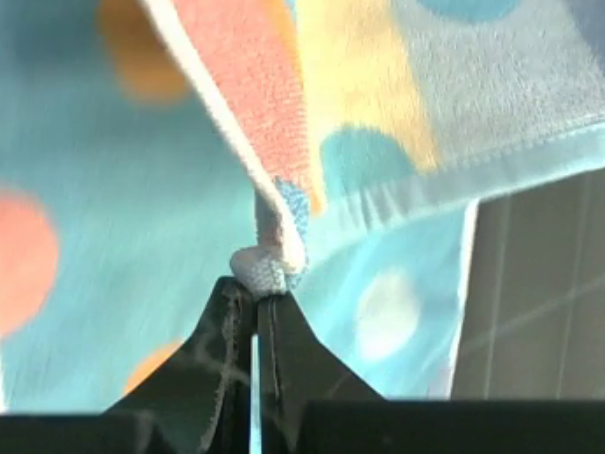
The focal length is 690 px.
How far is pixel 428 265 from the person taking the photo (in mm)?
357

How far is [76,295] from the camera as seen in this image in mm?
222

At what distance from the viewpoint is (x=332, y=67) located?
23.4 cm

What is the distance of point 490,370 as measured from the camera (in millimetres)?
437

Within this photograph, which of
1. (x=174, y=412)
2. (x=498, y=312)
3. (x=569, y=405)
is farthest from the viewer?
(x=498, y=312)

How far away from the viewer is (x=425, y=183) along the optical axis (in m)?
0.228

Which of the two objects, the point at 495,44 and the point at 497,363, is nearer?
the point at 495,44

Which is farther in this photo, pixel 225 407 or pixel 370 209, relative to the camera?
pixel 370 209

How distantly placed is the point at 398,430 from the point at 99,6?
0.197 metres

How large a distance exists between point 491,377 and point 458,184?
0.249m

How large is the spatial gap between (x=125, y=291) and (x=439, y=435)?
0.211m

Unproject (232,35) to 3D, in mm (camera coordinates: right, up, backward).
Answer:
(-16, 43, -154)

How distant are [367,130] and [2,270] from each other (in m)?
0.123

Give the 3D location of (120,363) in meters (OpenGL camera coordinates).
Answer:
(-0.064, -0.048, -0.239)

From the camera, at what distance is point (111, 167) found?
0.219 metres

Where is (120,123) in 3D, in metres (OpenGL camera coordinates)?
(-0.059, 0.033, -0.218)

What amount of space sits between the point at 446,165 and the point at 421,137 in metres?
0.012

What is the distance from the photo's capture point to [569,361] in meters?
0.520

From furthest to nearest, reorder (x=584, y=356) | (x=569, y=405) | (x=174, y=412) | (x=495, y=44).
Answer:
(x=584, y=356), (x=495, y=44), (x=174, y=412), (x=569, y=405)

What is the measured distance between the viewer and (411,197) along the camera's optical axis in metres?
0.226

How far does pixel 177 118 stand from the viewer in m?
0.230

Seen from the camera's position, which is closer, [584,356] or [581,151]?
[581,151]

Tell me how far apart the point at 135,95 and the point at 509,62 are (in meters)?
0.128
